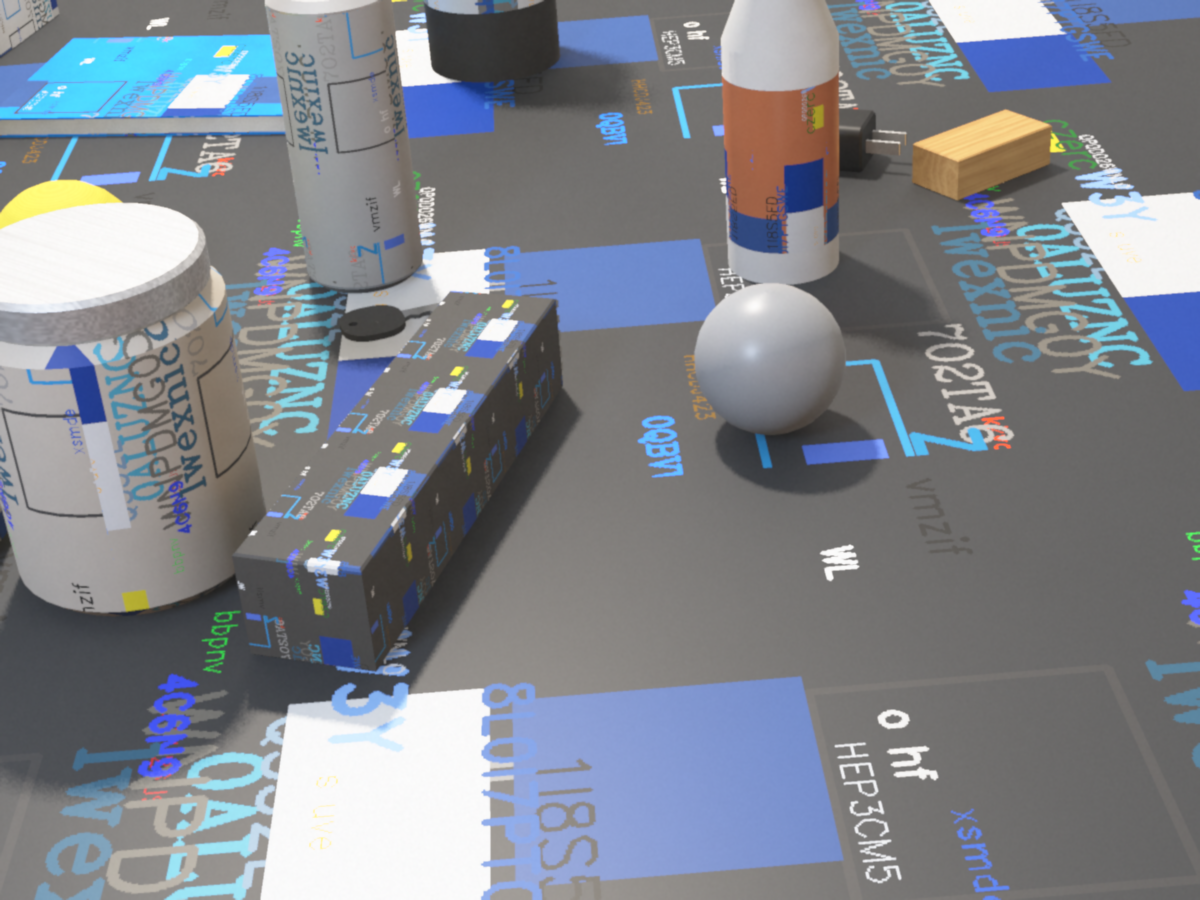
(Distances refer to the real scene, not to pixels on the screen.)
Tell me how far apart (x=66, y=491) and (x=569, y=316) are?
269mm

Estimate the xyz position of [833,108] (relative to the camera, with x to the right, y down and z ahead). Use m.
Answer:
(0.099, -0.144, 0.803)

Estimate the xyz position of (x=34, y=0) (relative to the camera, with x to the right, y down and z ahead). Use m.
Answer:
(-0.360, -0.286, 1.209)

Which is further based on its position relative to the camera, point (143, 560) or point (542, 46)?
point (542, 46)

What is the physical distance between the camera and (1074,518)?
66.0cm

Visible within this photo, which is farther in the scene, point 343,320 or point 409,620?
point 343,320

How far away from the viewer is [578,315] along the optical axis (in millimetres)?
820

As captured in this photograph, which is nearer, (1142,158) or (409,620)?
(409,620)

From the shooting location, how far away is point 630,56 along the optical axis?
110.1 centimetres

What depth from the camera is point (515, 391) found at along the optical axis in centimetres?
71.0

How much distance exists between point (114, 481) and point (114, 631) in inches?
2.27

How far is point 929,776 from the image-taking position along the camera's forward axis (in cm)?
55.1

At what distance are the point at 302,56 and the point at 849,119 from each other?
0.282 metres

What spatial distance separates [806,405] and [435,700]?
0.616 feet

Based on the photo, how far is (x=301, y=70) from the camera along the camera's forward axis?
79.7 centimetres

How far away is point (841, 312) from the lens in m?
0.806

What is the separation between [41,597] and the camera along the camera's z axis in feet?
2.127
